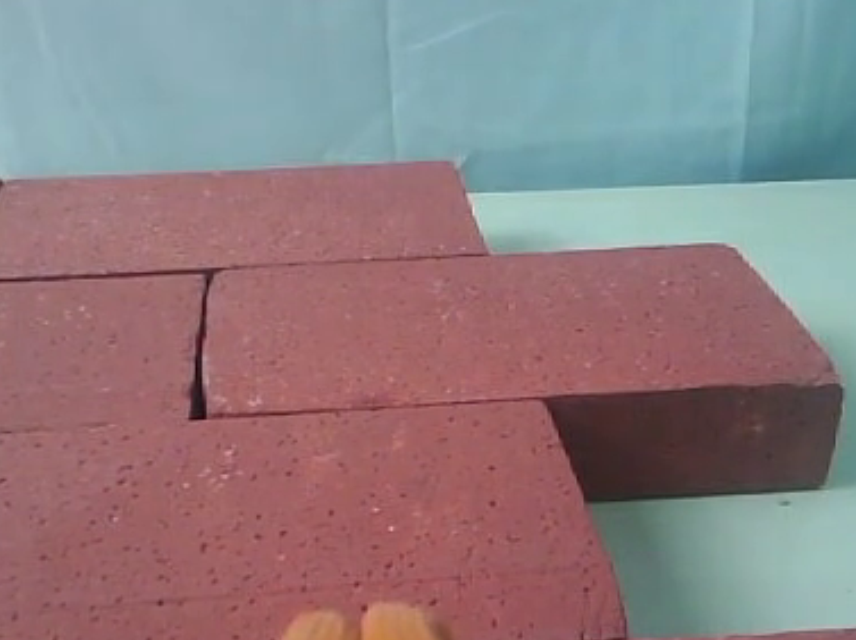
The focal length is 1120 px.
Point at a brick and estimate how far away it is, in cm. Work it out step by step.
Location: (680, 375)
Endpoints: (206, 391), (830, 365)
Span in pixels = √((830 − 206)² + (391 − 365)²) = 625 px
Actual span ≈ 23.3 cm
Distance = focal length × actual span / span in pixels = 1120 × 23.3 / 625 = 41.8 cm
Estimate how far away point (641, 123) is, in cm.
69.9
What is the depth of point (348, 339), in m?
0.44
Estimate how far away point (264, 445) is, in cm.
38.1
